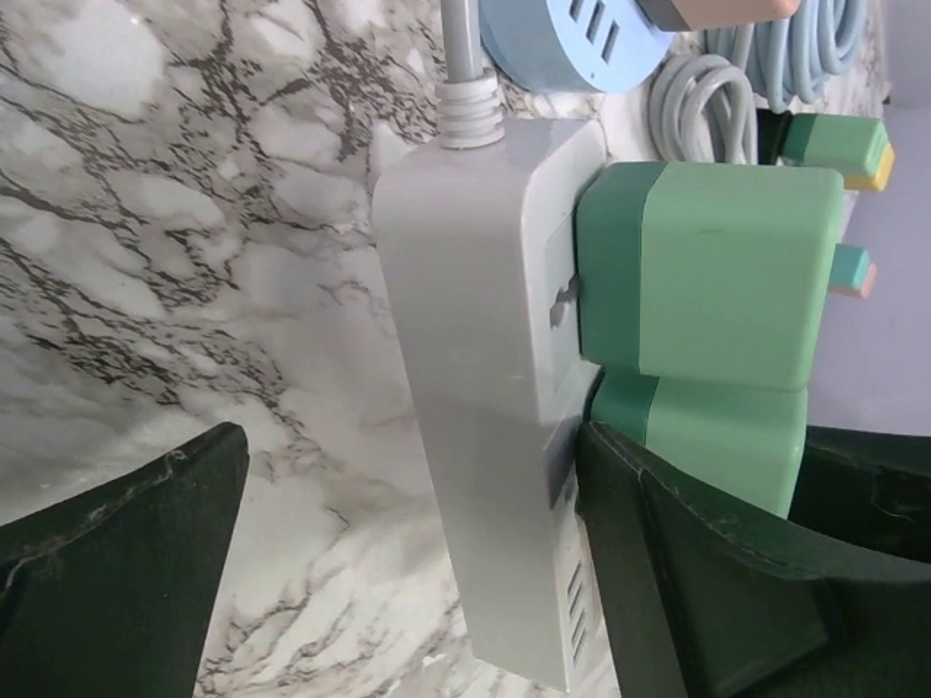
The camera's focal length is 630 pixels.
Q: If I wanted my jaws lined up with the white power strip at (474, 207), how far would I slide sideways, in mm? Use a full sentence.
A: Seen from the wrist camera, the white power strip at (474, 207) is offset from the fingertips by 12mm to the right.
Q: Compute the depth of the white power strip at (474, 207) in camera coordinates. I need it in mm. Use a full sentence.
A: The white power strip at (474, 207) is at a depth of 106mm.
